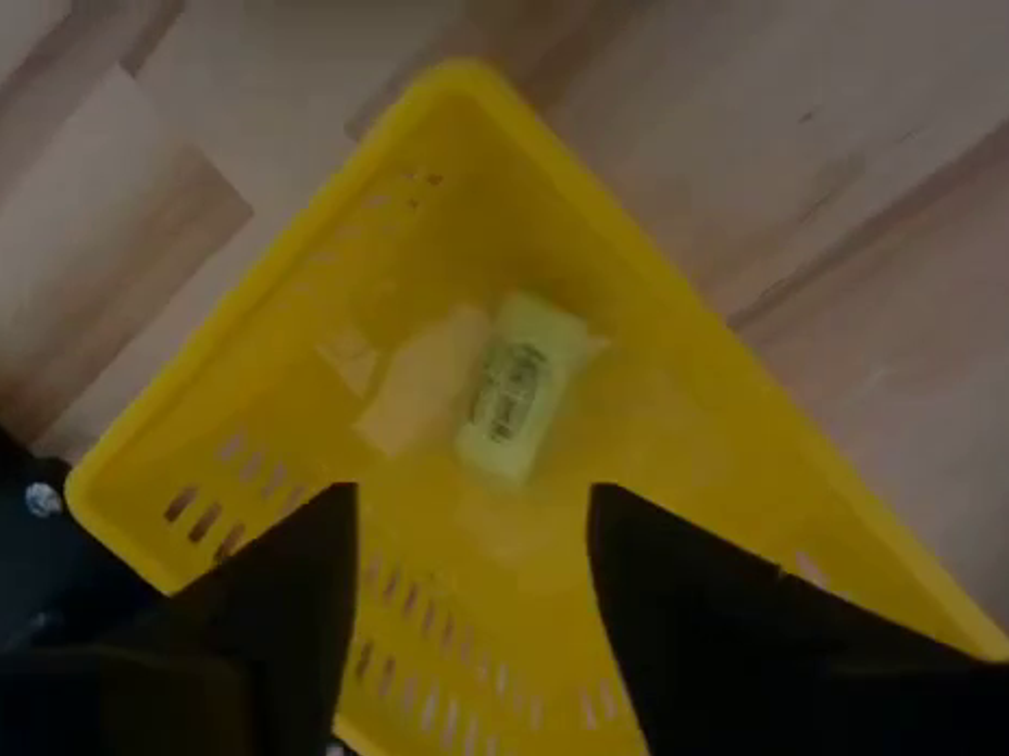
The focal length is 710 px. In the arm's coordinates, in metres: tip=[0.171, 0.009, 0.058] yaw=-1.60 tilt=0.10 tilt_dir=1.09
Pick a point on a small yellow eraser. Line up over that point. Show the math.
Small yellow eraser: pixel (520, 392)
Spot straight below the gripper: (484, 386)
Offset right in the image ≈ 0.009 m
Offset up in the image ≈ -0.002 m
Image right, in the arm's axes = (cos(yaw), sin(yaw)) = (cos(-1.60), sin(-1.60)) = (-0.029, -1.000)
Image up, in the arm's axes = (-sin(yaw), cos(yaw)) = (1.000, -0.029)
Move = offset right × image right + offset up × image up = 0.009 × (-0.029, -1.000) + (-0.002) × (1.000, -0.029) = (-0.002, -0.009) m
Goal = tip + move = (0.171, 0.009) + (-0.002, -0.009) = (0.169, 0.000) m
Length of the move = √((-0.002)² + (-0.009)²) = 0.009 m
Lined up before moving (within 0.02 m)? 0.009 < 0.02, so yes
